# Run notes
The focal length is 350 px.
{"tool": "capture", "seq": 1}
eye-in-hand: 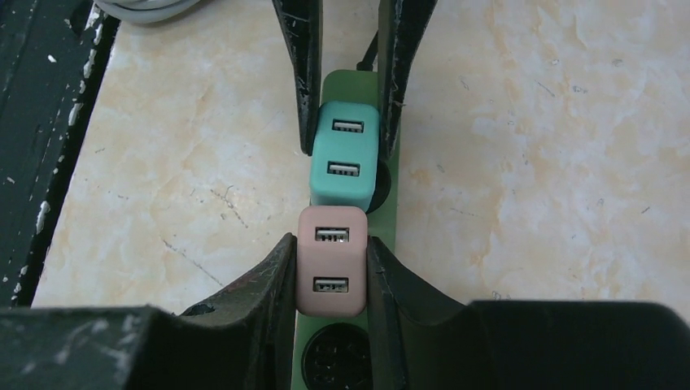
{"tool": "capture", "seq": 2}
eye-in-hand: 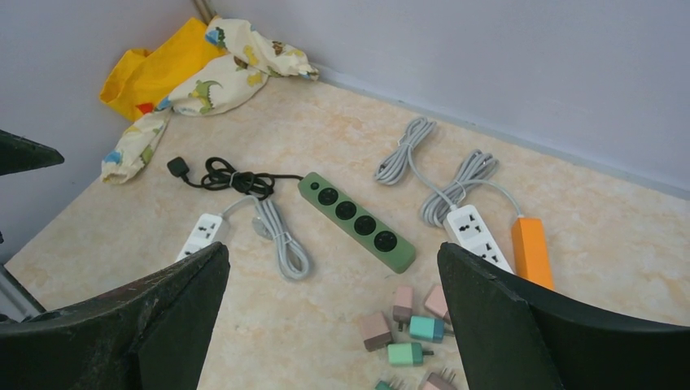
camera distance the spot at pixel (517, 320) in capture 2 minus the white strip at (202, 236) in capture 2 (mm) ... -546
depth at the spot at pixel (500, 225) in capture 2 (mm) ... 585
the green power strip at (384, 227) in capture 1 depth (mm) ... 178
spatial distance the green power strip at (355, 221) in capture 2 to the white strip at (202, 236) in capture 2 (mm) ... 277
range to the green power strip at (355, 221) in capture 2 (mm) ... 597
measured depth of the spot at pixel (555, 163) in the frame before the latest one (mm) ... 231
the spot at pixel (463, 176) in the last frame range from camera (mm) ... 603
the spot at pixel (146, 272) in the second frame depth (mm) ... 642
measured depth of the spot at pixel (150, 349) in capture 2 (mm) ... 85
